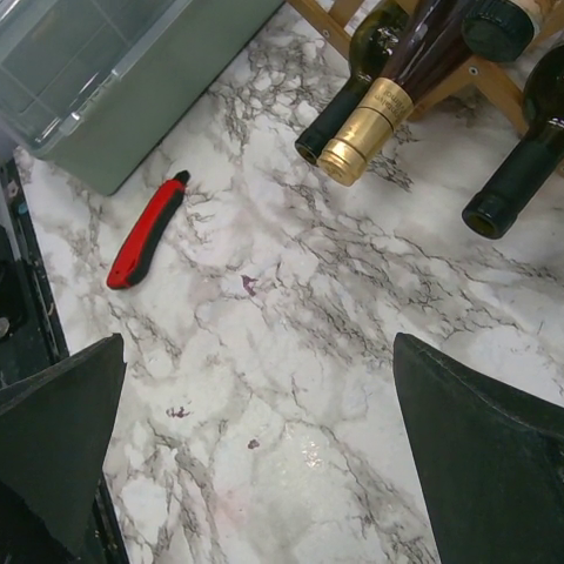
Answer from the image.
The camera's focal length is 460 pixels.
Sweeping the red box cutter away from the wine bottle near [431, 49] means moving it which way in the image, right or left?
Left

Which of the wine bottle near [431, 49] or the red box cutter survives longer if the picture is cropped downward from its top?
The red box cutter

On a slide of this picture viewed from its printed side, which way from the wine bottle near [431, 49] is the red box cutter, right or left?
Left

Of the statements the red box cutter is nearer or the wine bottle near [431, 49] is nearer, regarding closeness to the lens, which one is an error?
The red box cutter is nearer

